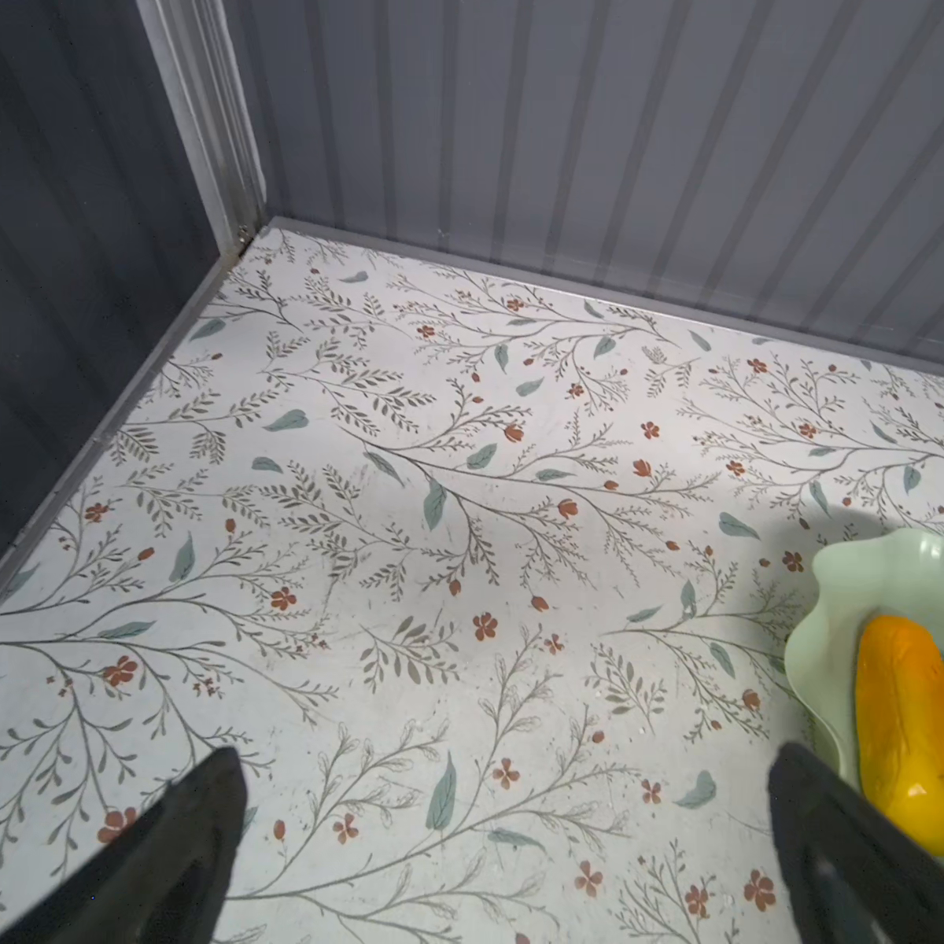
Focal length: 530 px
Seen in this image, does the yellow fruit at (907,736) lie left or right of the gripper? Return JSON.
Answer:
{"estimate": "right"}
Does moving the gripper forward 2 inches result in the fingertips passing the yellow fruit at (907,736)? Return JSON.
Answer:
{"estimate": false}
